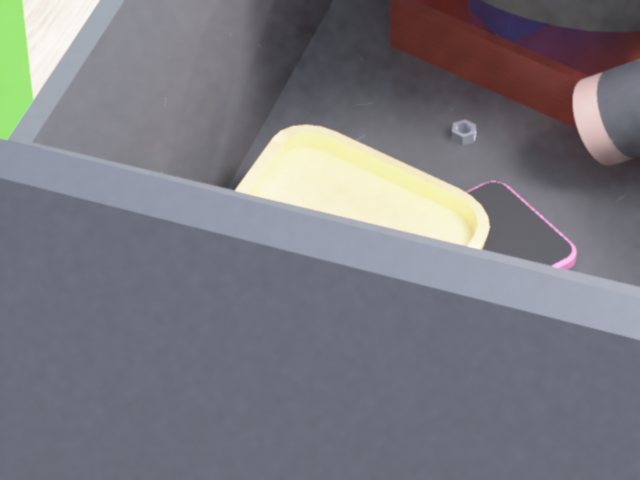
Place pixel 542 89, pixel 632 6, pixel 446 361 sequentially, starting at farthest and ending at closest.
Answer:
pixel 542 89
pixel 632 6
pixel 446 361

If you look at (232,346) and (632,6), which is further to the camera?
(632,6)

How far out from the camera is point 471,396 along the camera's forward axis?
0.962 metres

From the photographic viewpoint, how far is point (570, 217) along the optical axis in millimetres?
1435

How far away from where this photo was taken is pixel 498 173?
1461mm

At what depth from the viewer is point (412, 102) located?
150.4 cm

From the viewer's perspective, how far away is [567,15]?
1.405 m

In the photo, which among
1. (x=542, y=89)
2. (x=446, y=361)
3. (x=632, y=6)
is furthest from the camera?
(x=542, y=89)

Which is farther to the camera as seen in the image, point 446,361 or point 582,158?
point 582,158

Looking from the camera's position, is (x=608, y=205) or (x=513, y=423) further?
(x=608, y=205)

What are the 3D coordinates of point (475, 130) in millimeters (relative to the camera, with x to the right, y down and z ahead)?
(87, -61, 1478)

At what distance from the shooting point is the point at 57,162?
0.980 m

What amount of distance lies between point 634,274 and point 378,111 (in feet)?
0.617

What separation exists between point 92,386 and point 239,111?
0.427m

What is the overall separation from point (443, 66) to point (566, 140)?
9.1cm

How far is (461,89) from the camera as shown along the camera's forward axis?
4.961 ft

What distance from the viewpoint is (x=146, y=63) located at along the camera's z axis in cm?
127.6

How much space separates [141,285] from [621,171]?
1.744 feet

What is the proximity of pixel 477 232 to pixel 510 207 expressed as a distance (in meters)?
0.043

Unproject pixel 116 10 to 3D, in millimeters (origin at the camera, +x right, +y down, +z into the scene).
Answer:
(-94, -106, 1221)

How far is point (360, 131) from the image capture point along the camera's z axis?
1487 mm

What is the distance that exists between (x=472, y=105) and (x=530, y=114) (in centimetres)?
3.3

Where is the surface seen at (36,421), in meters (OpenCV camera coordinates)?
(-0.114, 0.073, 1.064)
